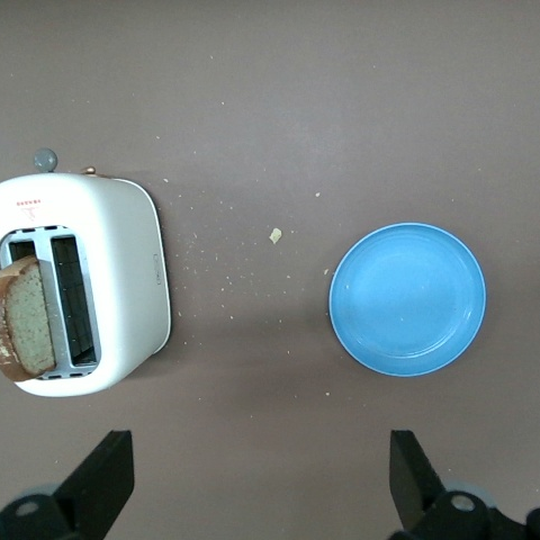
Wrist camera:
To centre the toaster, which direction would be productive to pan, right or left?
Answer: left
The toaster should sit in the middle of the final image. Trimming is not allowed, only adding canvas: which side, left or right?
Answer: left
